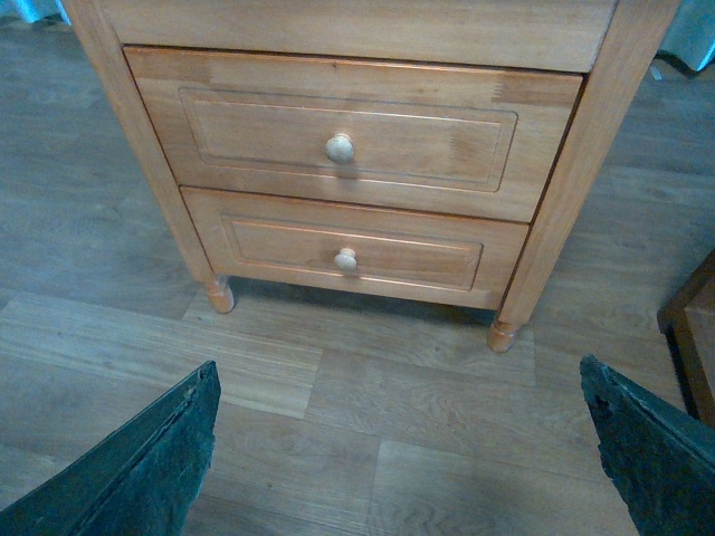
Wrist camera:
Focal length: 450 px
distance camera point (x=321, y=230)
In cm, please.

Around 52.3 cm.

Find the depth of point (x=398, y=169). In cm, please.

About 43.9 cm.

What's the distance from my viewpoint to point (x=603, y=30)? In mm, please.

Somewhere near 318 mm.

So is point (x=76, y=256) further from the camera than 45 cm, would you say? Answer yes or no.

Yes

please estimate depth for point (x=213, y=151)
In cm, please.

Roughly 46.3 cm from the viewpoint.

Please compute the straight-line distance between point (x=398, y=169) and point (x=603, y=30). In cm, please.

Somewhere around 19.7 cm.

